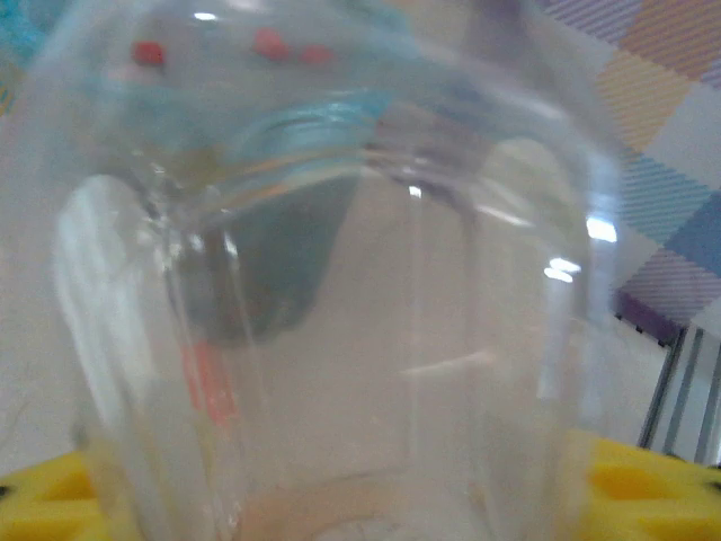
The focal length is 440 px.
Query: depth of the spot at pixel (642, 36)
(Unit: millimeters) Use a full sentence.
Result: The range from the camera to the spot at pixel (642, 36) is 458 millimeters.
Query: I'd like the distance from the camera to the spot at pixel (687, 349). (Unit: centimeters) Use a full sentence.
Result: Measured from the camera, the spot at pixel (687, 349) is 54.5 centimeters away.
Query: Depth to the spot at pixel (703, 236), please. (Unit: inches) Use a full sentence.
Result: From the lens, the spot at pixel (703, 236) is about 20.4 inches away.
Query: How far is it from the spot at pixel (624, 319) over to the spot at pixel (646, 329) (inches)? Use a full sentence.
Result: A straight line from the spot at pixel (624, 319) to the spot at pixel (646, 329) would be 1.3 inches long.
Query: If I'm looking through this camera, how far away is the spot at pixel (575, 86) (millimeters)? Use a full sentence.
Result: The spot at pixel (575, 86) lies at roughly 523 millimeters from the camera.
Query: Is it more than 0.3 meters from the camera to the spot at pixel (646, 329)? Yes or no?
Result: yes
